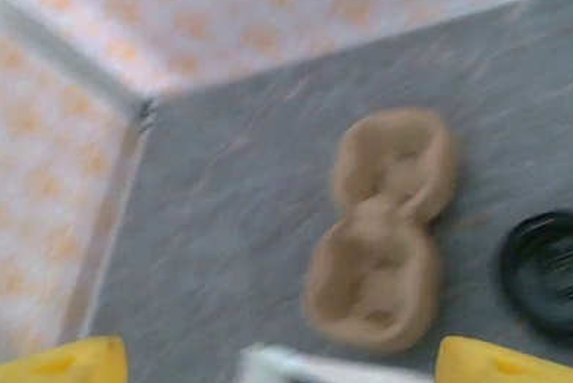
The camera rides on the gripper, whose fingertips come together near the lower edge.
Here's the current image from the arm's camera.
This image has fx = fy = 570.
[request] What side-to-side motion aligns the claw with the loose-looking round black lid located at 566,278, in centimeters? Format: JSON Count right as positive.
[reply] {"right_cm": 20.3}
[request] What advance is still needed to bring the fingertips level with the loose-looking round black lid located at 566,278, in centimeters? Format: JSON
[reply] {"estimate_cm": 25.7}
